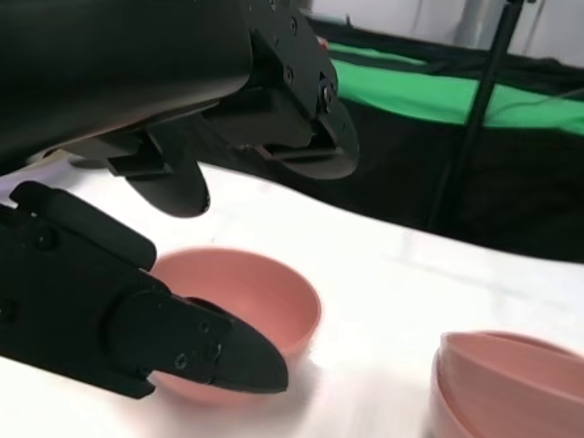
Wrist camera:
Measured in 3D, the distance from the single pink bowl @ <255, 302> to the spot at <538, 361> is 17.5 centimeters.
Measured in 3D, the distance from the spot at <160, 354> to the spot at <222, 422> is 20.5 centimeters.
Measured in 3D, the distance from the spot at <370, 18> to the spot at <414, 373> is 207.7 centimeters.
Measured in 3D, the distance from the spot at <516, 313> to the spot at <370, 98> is 47.3 centimeters.
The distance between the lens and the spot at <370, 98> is 83.8 centimeters.
